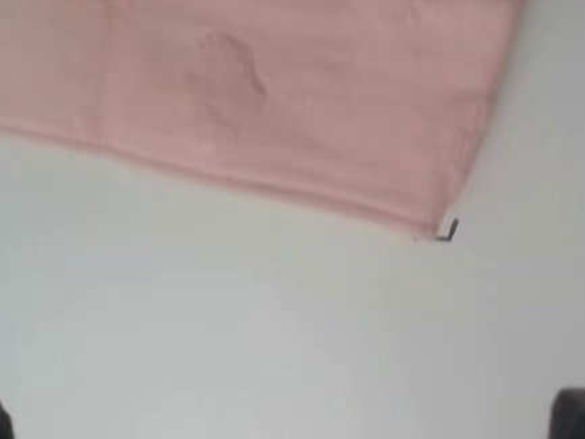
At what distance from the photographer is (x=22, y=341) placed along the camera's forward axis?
0.959ft

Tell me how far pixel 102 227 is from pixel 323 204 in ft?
0.250

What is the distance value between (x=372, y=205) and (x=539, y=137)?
56mm

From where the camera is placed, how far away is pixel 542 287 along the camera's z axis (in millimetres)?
277

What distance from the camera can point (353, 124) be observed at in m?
0.262

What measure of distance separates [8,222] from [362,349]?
0.130m

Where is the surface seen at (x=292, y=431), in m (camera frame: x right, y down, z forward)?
(0.000, 0.077, 0.296)

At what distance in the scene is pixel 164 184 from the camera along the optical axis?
272 mm

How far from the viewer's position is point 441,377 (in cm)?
28.7

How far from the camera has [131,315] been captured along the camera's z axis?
0.286 metres

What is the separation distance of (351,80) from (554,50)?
6.1cm

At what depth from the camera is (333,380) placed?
0.289 metres

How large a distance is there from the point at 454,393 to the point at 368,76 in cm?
11.4

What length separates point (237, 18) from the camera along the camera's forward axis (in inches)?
10.03

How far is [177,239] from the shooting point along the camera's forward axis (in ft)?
0.909

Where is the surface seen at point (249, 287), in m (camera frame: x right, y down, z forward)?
(-0.015, 0.023, 0.281)

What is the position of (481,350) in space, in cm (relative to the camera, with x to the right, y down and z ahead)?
(6.4, 4.5, 28.4)

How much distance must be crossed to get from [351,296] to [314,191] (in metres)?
0.039
